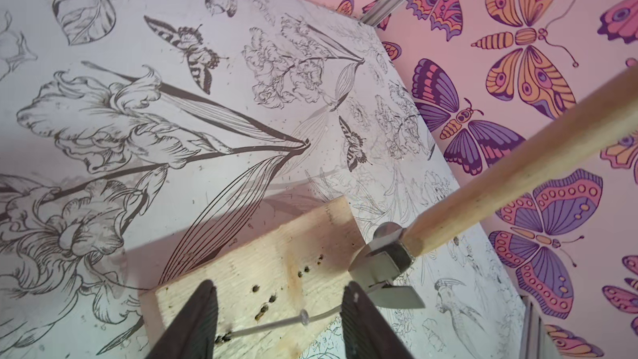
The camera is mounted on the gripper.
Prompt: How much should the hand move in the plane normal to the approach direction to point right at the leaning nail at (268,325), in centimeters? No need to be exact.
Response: left 1 cm, down 10 cm

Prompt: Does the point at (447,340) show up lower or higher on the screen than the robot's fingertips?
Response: lower

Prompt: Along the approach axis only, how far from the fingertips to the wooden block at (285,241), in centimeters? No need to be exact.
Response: 10 cm

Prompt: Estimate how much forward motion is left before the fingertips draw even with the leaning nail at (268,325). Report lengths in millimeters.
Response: 48 mm

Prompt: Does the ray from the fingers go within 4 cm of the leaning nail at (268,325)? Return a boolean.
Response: false

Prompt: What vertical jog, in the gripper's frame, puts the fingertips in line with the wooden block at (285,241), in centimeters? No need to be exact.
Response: down 8 cm

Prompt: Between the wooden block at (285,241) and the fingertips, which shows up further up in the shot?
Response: the wooden block at (285,241)

